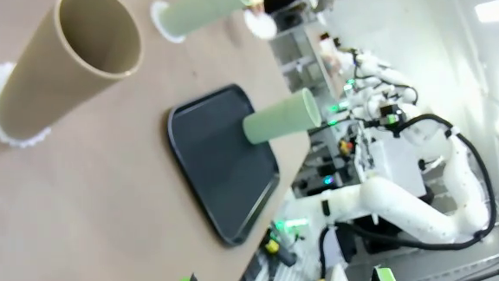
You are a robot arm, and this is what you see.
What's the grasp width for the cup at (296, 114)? 6.9 cm or so.
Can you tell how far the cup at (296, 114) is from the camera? Roughly 64.2 cm.
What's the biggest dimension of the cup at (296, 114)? around 17.6 cm
